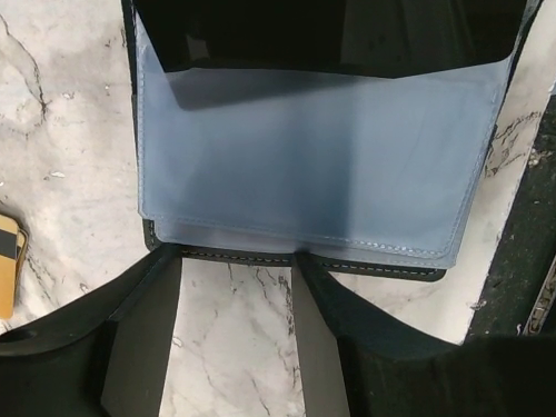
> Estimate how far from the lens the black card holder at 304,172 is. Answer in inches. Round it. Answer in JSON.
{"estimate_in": 5}
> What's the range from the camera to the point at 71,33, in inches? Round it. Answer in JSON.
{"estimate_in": 5}
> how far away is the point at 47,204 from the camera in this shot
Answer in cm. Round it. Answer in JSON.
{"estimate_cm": 15}
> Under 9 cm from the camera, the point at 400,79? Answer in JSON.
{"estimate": false}
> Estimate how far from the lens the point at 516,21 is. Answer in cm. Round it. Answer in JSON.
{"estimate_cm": 10}
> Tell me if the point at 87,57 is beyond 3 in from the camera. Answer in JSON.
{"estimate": true}
